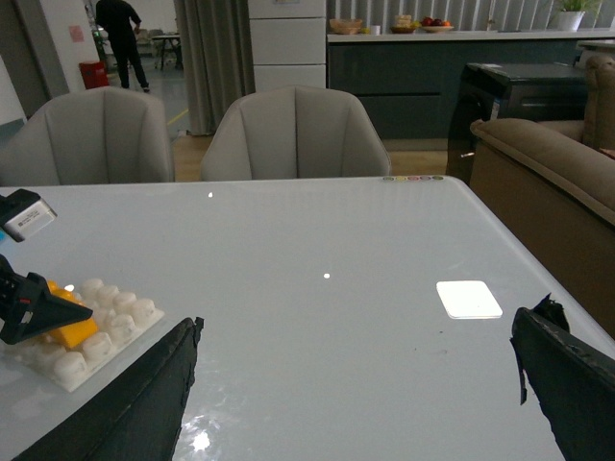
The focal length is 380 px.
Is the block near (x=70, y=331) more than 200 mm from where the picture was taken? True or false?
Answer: True
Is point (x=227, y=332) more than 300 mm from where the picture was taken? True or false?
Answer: True
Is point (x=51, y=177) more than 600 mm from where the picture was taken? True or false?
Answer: True
